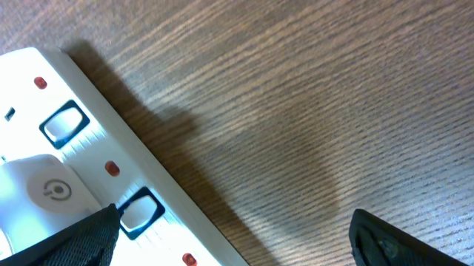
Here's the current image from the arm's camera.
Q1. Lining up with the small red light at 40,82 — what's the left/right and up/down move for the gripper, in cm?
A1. Needs 9.3 centimetres to the left and 4.6 centimetres up to point at the small red light at 40,82.

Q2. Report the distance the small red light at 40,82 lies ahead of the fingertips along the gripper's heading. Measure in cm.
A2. About 4.1 centimetres.

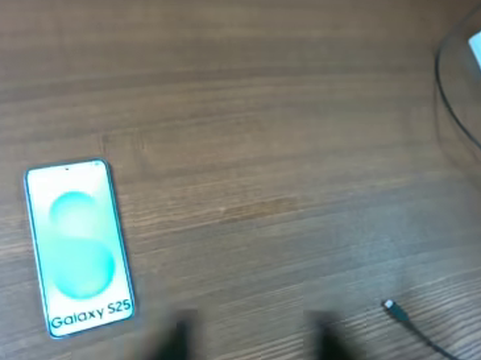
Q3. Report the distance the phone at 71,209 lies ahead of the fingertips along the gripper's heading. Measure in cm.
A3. About 25.2 centimetres.

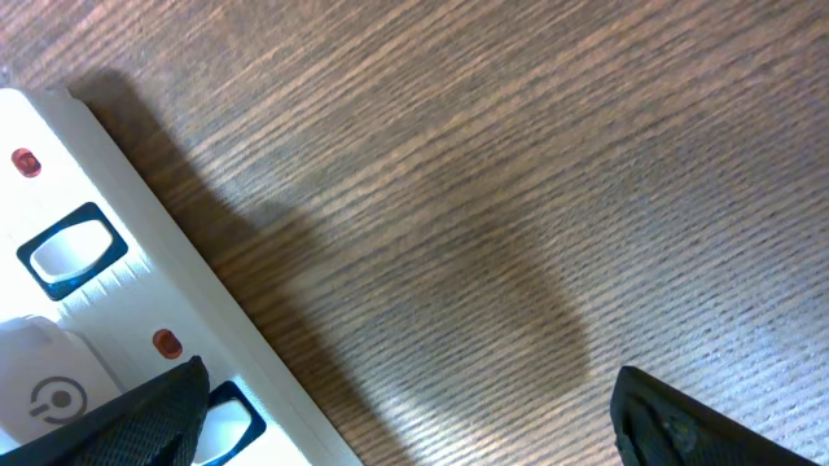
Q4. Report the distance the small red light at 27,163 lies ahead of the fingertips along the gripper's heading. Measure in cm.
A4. About 2.3 centimetres.

